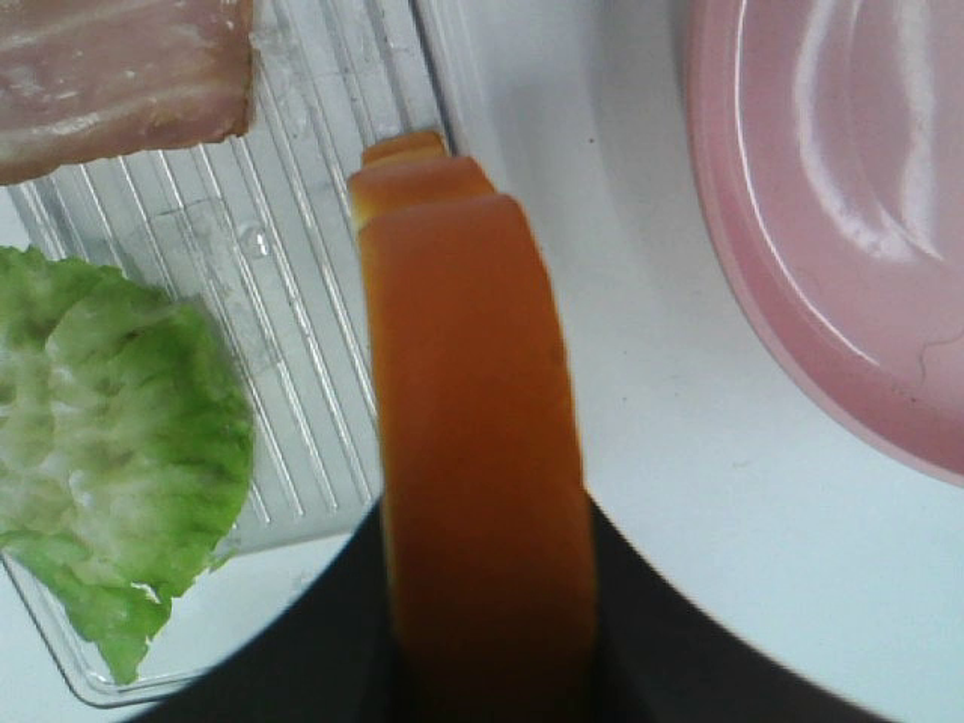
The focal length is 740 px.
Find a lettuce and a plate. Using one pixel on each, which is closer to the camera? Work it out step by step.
Lettuce: at (125, 413), depth ≈ 20.4 cm
Plate: at (829, 101), depth ≈ 17.5 cm
Compare the depths: 17.5 < 20.4
Closer to the camera: plate
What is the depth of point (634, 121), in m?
0.184
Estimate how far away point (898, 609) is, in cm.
22.7
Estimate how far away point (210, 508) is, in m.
0.215
